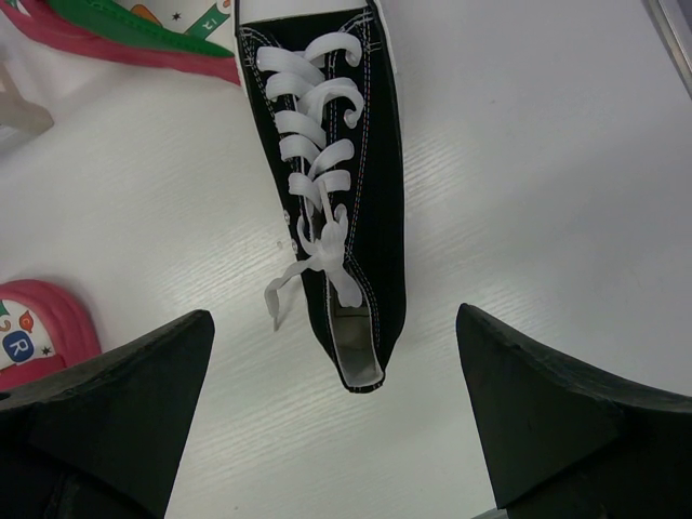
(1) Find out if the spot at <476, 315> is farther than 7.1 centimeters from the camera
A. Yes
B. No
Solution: A. Yes
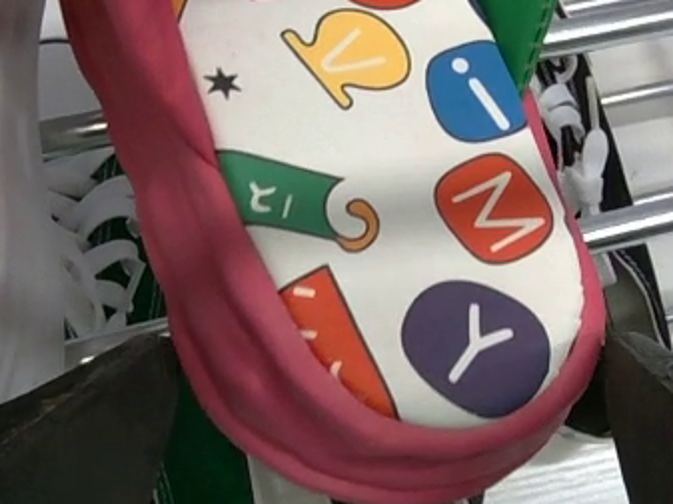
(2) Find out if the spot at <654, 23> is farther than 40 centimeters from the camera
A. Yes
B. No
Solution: B. No
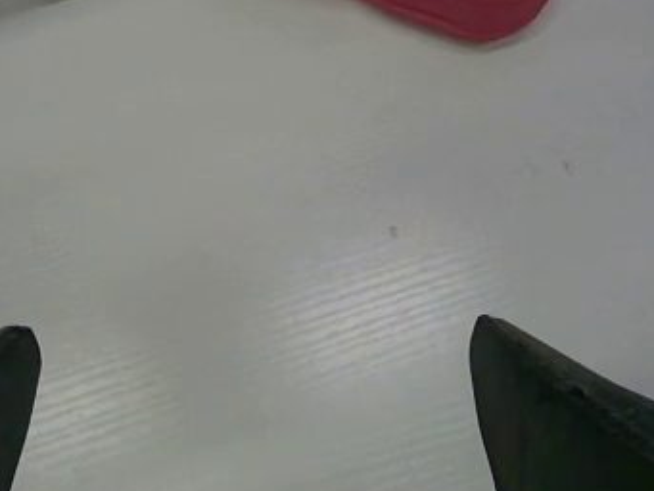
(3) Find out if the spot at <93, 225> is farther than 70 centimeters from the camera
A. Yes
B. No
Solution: B. No
